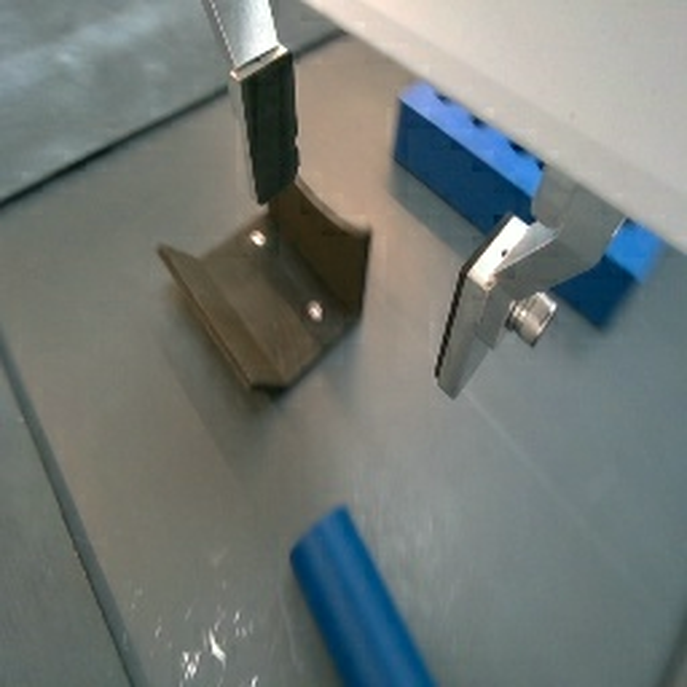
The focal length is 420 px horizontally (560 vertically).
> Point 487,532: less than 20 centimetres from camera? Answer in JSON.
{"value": false}
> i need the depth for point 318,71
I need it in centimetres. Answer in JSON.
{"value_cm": 48.8}
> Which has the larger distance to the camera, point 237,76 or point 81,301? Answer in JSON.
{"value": "point 81,301"}
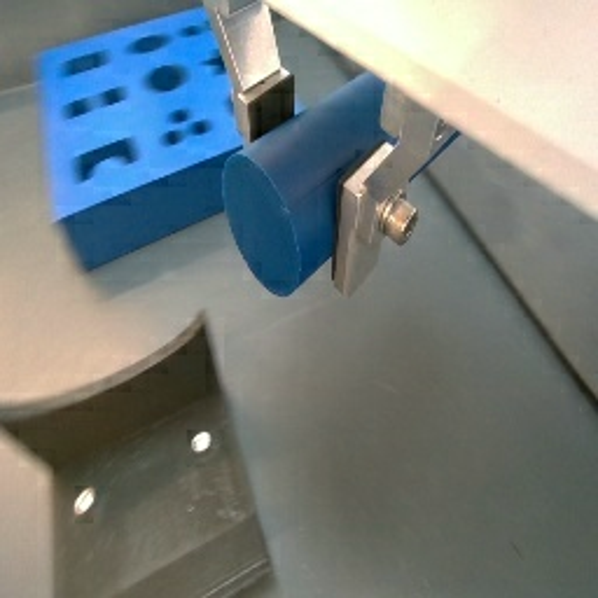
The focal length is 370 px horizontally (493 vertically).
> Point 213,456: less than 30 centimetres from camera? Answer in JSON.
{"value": true}
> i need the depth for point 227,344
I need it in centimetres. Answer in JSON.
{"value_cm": 29.3}
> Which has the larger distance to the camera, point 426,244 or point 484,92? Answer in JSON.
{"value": "point 426,244"}
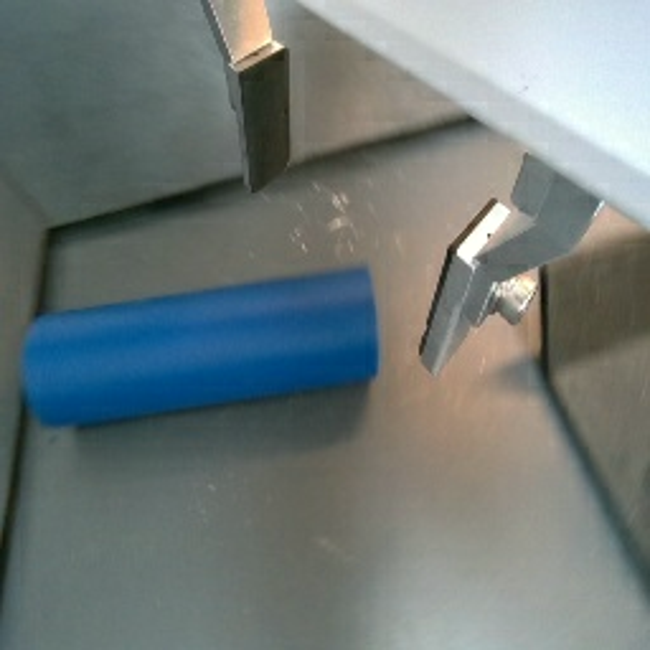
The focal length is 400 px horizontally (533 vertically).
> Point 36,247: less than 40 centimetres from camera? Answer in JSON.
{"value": true}
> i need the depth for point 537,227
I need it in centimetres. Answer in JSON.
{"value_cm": 9.4}
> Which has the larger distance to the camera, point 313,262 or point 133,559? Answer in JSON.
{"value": "point 313,262"}
